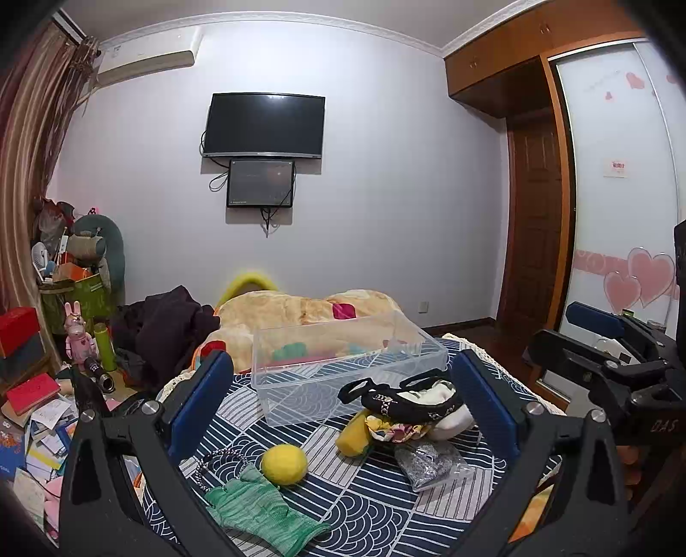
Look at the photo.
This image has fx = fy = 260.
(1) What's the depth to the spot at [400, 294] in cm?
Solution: 193 centimeters
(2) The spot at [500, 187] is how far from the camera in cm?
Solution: 205 centimeters
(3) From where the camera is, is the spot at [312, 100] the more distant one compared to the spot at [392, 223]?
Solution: no
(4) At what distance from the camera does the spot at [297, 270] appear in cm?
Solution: 166 centimeters
